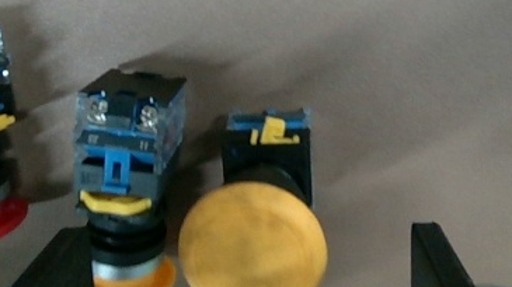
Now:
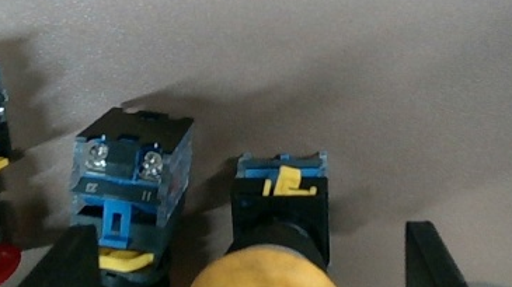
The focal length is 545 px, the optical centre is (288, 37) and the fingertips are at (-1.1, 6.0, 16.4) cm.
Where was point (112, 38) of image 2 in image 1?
[109, 4]
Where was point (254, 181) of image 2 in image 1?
[243, 132]
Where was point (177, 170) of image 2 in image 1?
[172, 124]
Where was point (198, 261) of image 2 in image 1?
[191, 199]
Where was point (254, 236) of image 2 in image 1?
[242, 176]
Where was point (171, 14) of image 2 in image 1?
out of view
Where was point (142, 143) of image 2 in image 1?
[139, 98]
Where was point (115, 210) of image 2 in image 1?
[115, 160]
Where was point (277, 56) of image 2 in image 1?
[263, 19]
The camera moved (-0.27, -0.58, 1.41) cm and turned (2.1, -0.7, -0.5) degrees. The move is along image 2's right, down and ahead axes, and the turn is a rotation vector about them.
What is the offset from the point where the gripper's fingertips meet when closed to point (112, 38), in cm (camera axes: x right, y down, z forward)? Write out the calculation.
Same point in image 1: (109, 4)
Lens distortion: small
Corrected for the turn = (109, 4) rotated by (-2.1, 0.7, 0.5) degrees = (117, 23)
Parallax in y = 23 - 38 = -15 px
Pixels from centre = 23 - 37 = -14 px
Depth = (focal length * move down - pixels from centre * move ahead) / parallax = (545 * (-0.58) - (-14) * 1.41) / (-15) = (-316.1 - (-19.74)) / (-15) = -296.36 / (-15) = 19.8 cm
Right of the camera = (x - centre x) * depth / focal length = (112 - 288) * 19.8 / 545 = -6.4 cm
Down from the camera = (y - centre y) * depth / focal length = (38 - 37) * 19.8 / 545 = 0.0 cm
Offset = (right, down, depth) - fingertips = (-6.4, 0.0, 19.8) - (-1.1, 6.0, 16.4) = (-5.3, -6.0, 3.4) cm
Between the fingers? no
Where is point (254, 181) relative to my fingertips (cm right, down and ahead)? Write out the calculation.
Same point in image 1: (243, 132)
Lens distortion: small
Corrected for the turn = (243, 132) rotated by (-2.1, 0.7, 0.5) degrees = (248, 152)
Parallax in y = 152 - 181 = -29 px
Pixels from centre = 152 - 37 = 115 px
Depth = (focal length * move down - pixels from centre * move ahead) / parallax = (545 * (-0.58) - 115 * 1.41) / (-29) = (-316.1 - 162.15) / (-29) = -478.25 / (-29) = 16.5 cm
Right of the camera = (x - centre x) * depth / focal length = (254 - 288) * 16.5 / 545 = -1.0 cm
Down from the camera = (y - centre y) * depth / focal length = (181 - 37) * 16.5 / 545 = 4.4 cm
Offset = (right, down, depth) - fingertips = (-1.0, 4.4, 16.5) - (-1.1, 6.0, 16.4) = (0.1, -1.6, 0.1) cm
Between the fingers? maybe
